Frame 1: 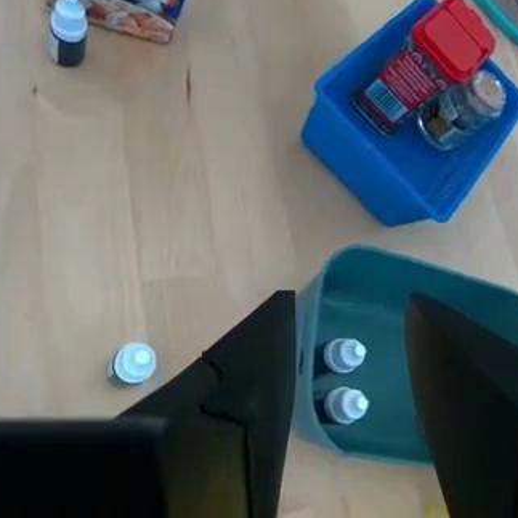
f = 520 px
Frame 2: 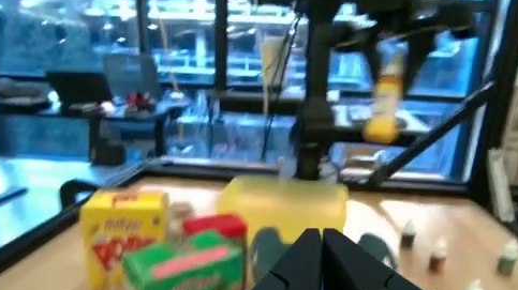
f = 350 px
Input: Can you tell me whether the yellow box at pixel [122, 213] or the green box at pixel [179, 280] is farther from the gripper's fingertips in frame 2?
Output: yellow box
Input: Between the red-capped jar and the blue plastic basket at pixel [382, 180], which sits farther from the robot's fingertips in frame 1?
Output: red-capped jar
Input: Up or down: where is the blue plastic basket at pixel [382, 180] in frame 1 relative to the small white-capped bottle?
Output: down
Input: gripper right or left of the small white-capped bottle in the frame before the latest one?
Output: right
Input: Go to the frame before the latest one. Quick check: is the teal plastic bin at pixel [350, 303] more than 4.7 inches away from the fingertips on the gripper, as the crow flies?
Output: yes
